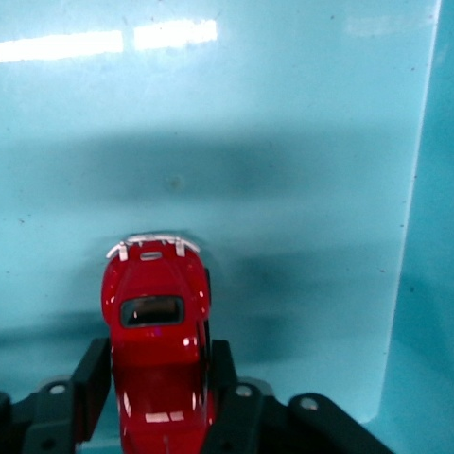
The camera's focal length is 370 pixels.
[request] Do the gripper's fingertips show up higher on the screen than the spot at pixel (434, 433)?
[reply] yes
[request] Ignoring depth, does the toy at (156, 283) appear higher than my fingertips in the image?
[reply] yes
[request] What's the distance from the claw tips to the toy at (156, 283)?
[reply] 4.1 cm
